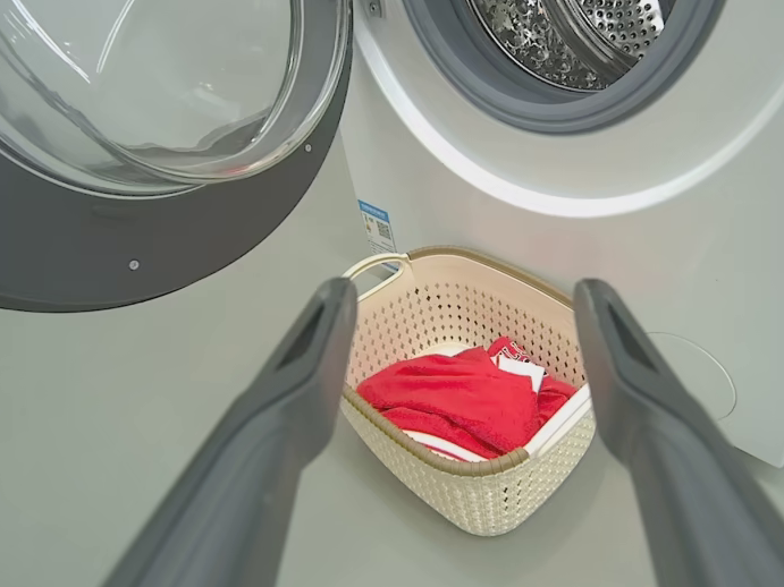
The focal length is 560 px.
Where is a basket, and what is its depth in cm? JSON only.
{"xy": [456, 299], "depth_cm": 67.3}
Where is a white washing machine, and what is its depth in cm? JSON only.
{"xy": [475, 16], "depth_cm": 54.2}
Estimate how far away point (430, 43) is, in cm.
55.9
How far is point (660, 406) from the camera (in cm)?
8.4
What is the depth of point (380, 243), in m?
0.79
